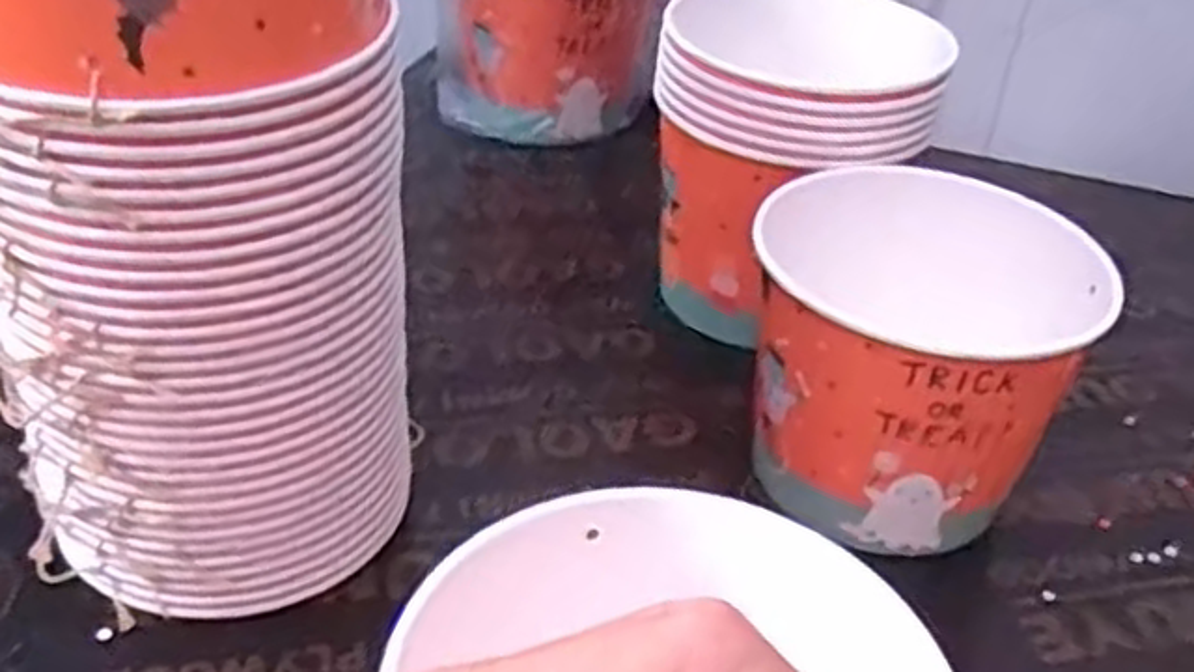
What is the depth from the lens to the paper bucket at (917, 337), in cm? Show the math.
Edge pixels: (927, 167), (927, 555)
True size across the view ≈ 19.0 cm
Apparent size = 555 - 167 = 388 px
Focal length ≈ 1140 px
Distance = focal length × true size / apparent size = 1140 × 19.0 / 388 = 55.8 cm
